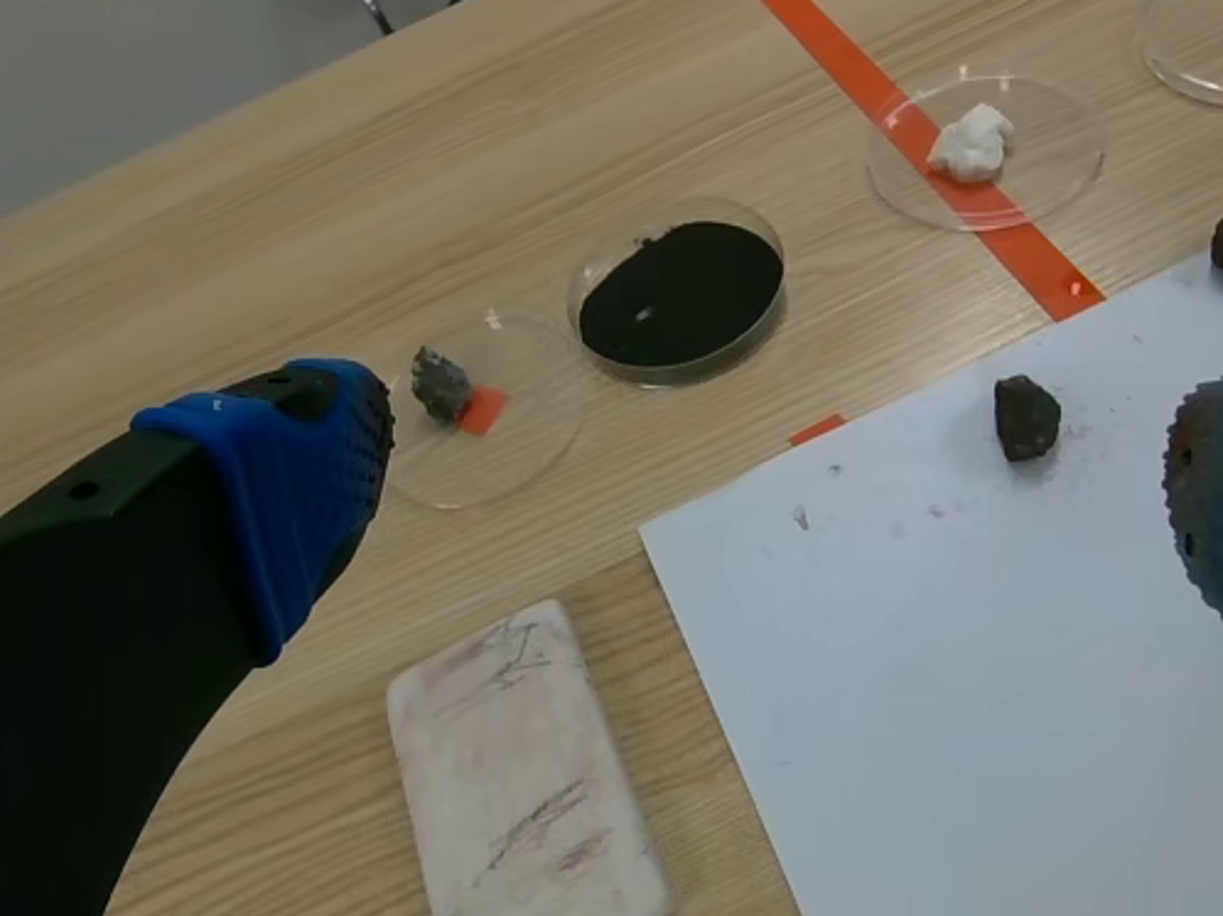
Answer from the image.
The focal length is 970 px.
Starting your eye at the dark rock at x=440, y=381 in the image and moving it to the dark stone at x=1022, y=408, does your gaze move right or left?
A. left
B. right
-> B. right
If a person has spotted the dark stone at x=1022, y=408, is looking leftward in the picture the right advice for finding the dark rock at x=440, y=381?
A. no
B. yes
-> B. yes
